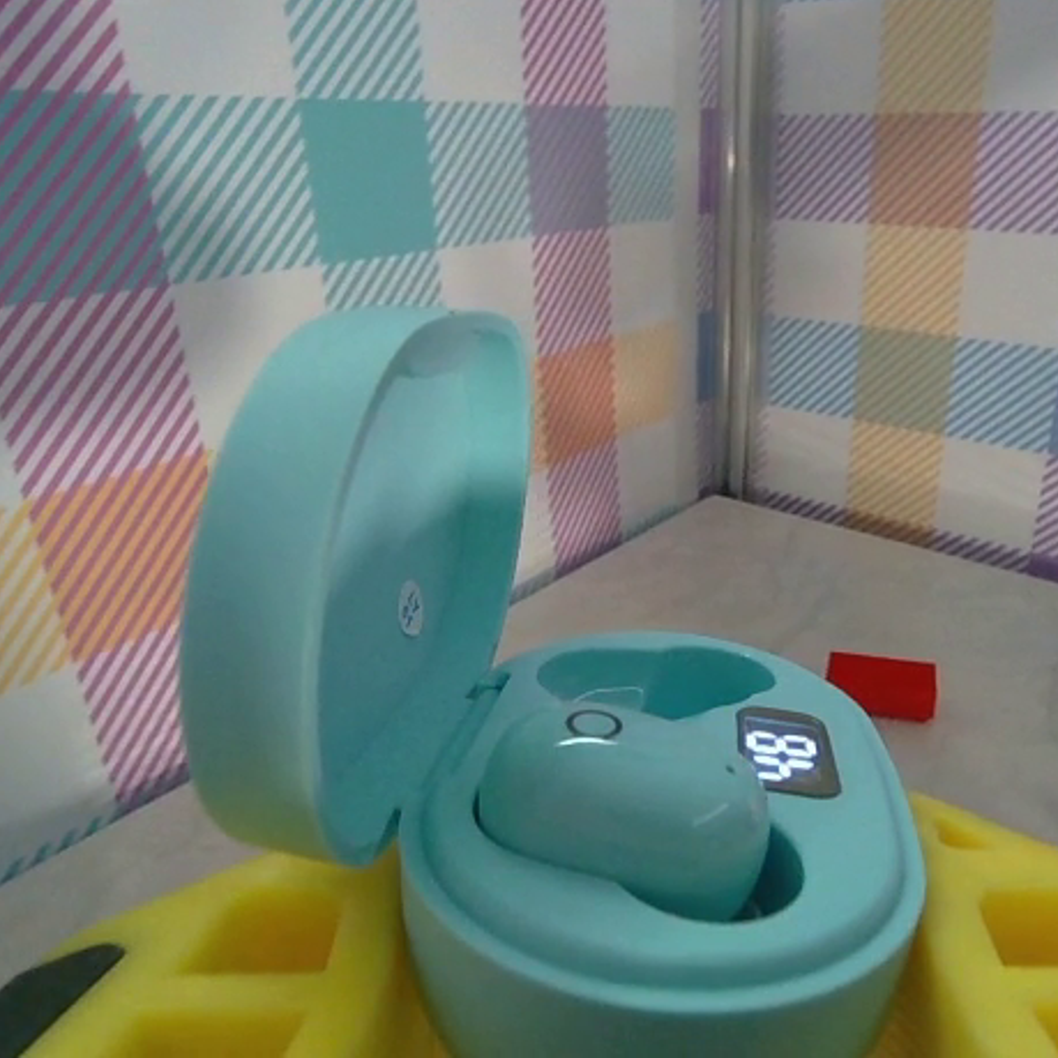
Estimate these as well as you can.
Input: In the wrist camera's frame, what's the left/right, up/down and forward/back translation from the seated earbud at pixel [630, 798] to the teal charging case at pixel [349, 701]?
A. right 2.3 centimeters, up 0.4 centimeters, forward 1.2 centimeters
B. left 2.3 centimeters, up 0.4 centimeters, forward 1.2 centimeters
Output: B. left 2.3 centimeters, up 0.4 centimeters, forward 1.2 centimeters
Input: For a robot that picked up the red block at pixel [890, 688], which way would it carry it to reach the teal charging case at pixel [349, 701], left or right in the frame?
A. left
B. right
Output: A. left
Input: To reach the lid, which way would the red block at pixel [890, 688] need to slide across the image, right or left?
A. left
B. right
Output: A. left
